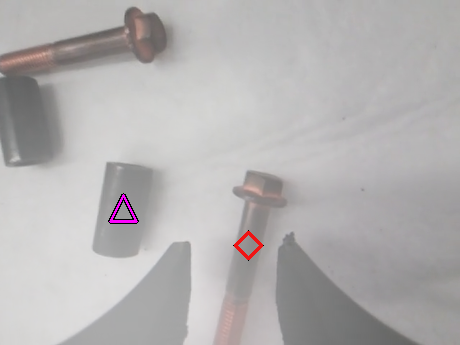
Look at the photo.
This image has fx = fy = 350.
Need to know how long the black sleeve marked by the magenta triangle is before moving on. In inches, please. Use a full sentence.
The longest side of the black sleeve marked by the magenta triangle is approximately 1.4 inches.

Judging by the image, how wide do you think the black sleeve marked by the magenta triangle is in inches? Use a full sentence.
Width-wise, the black sleeve marked by the magenta triangle comes in at 0.7 inches.

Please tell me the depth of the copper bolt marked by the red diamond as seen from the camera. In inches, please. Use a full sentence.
The copper bolt marked by the red diamond is at a depth of 5.1 inches.

